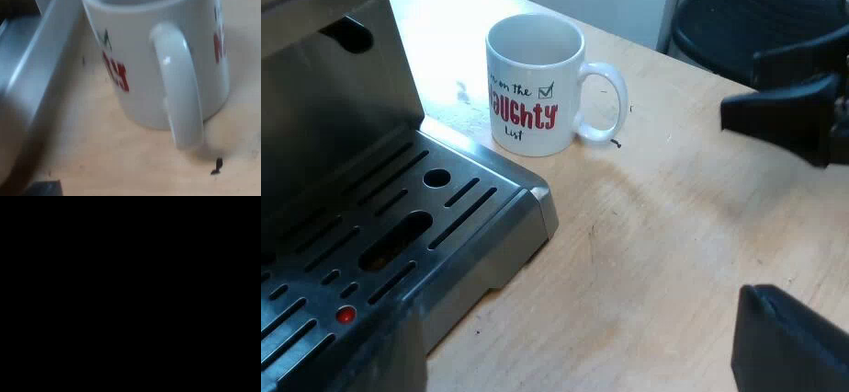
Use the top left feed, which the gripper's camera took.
Estimate depth: the handle seen at 181,87. Measure in cm. No need to be exact. Just the number.
Answer: 21
Estimate how far the handle seen at 181,87 lies from the mug seen at 158,34 in the physical scene. Measure in cm. No need to be exact. Just the number.
Answer: 3
Is the handle seen at 181,87's width bigger than 4 cm? Answer yes or no.
Answer: No.
At what distance from the camera does the mug seen at 158,34 appear? Measure in cm. No need to be exact. Just the number.
Answer: 23
Let me know the length of the handle seen at 181,87. Measure in cm. No need to be exact. Just the number.
Answer: 7
